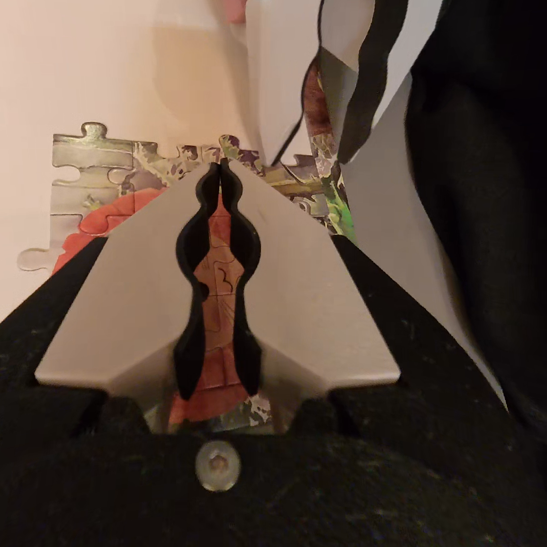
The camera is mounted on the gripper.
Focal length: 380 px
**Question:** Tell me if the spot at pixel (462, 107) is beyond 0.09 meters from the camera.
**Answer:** Yes

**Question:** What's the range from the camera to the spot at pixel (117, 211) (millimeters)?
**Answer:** 144 millimeters

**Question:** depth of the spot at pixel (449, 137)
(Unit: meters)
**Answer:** 0.216 meters

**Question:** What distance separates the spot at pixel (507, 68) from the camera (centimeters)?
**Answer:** 20.3 centimeters

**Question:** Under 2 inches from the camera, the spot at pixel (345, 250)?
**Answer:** No

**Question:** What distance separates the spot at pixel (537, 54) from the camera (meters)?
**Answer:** 0.191 meters

